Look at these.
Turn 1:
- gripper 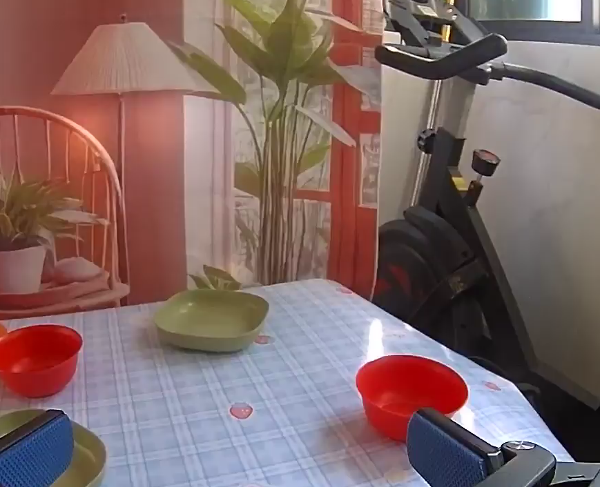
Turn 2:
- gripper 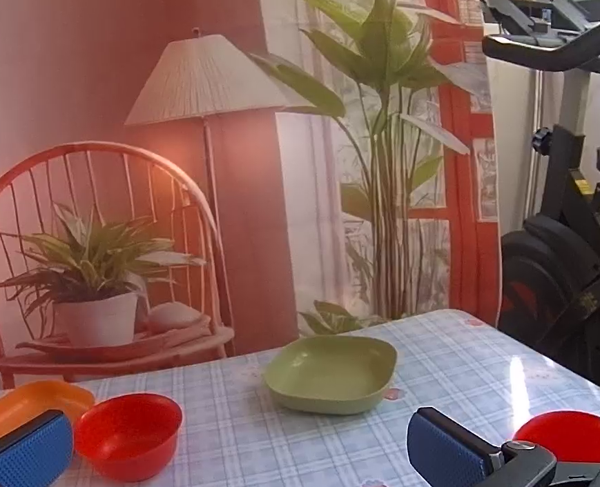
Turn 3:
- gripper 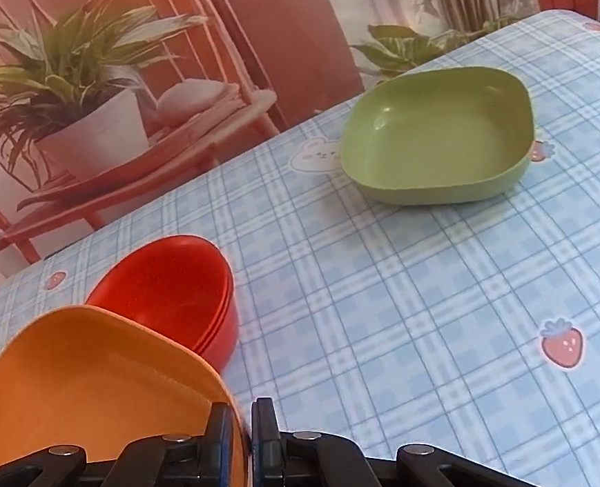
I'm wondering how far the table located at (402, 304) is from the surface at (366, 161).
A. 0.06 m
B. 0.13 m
B
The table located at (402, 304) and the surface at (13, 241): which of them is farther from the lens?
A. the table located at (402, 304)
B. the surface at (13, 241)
B
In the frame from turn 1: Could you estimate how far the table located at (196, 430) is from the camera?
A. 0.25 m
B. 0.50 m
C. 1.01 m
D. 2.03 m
B
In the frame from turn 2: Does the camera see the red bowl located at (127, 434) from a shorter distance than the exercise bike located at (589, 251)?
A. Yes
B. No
A
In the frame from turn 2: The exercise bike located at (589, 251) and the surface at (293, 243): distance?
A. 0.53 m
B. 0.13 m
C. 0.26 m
A
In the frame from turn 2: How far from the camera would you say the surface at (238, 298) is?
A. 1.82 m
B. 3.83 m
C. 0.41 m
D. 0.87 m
D
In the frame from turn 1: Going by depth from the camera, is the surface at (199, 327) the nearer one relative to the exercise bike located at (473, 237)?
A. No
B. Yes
B
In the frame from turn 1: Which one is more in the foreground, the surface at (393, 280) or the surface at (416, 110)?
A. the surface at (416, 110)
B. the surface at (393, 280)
B
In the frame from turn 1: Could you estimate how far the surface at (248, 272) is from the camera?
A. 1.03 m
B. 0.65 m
A
